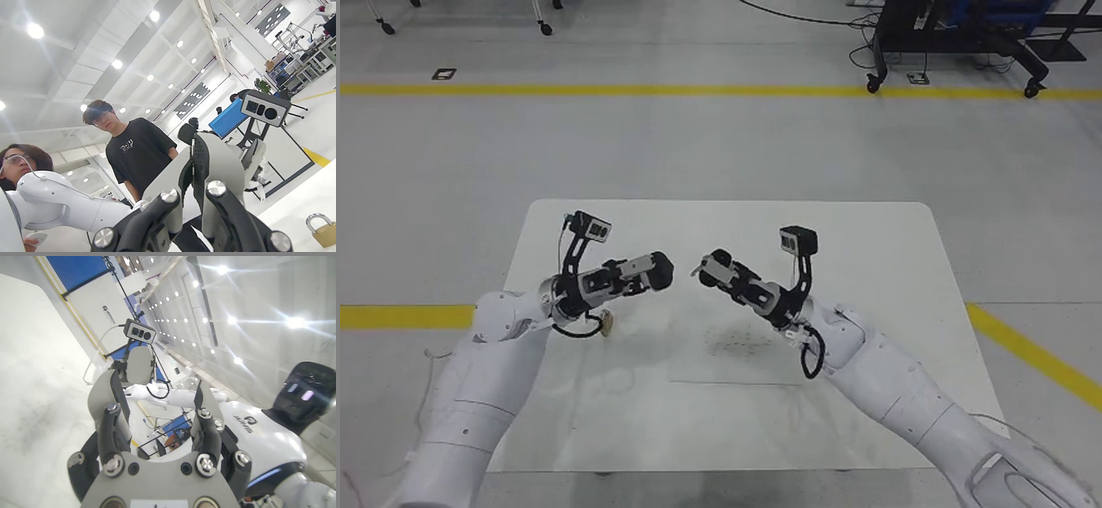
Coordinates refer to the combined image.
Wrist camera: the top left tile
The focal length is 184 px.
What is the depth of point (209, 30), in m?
5.943
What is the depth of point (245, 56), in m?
5.932
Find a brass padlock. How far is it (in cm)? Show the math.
Pixel: (325, 230)
Edges: (315, 239), (333, 221)
Apparent size = sqrt((333 - 315)**2 + (239 - 221)**2) = 25 px
Real size ~ 4.2 cm
Depth = focal length * real size / apparent size = 184 * 4.2 / 25 = 30.9 cm
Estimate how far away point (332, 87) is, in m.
3.691
